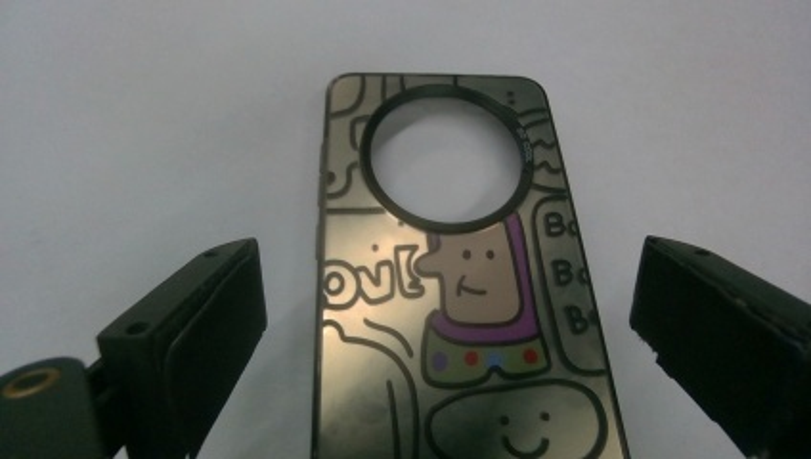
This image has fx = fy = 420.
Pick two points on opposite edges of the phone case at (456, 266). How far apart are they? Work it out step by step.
Actual size ~ 7.7 cm
Edges: (320, 266), (586, 266)
Apparent size = 586 - 320 = 266 px
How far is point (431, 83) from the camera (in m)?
0.148
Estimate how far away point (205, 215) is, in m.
0.136
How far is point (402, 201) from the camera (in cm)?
14.3
